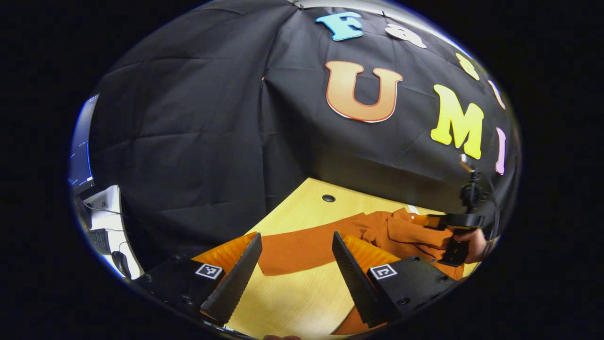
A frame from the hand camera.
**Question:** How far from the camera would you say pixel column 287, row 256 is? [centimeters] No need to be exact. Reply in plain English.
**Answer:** The estimated depth of pixel column 287, row 256 from the camera is 28 cm.

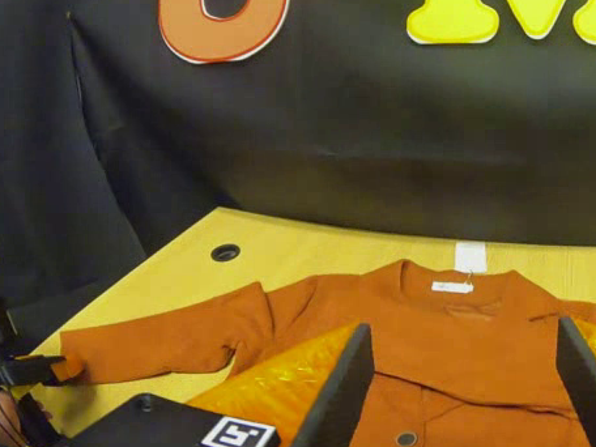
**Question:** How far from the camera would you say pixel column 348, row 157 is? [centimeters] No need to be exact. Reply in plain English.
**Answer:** The estimated depth of pixel column 348, row 157 from the camera is 64 cm.

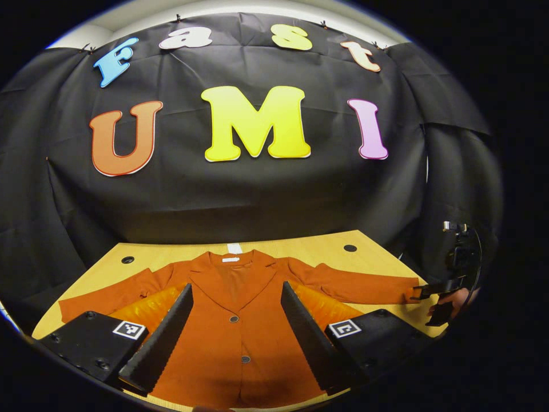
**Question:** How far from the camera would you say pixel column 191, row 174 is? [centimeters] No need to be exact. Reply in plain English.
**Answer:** The estimated depth of pixel column 191, row 174 from the camera is 54 cm.

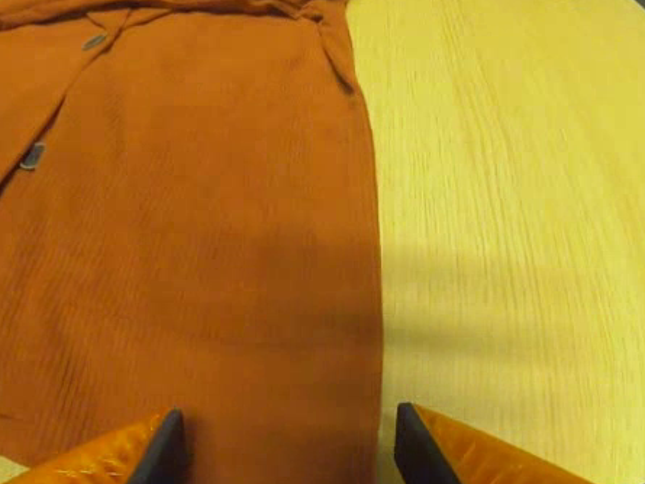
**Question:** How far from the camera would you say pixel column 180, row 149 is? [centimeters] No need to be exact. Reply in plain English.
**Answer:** The estimated depth of pixel column 180, row 149 from the camera is 25 cm.

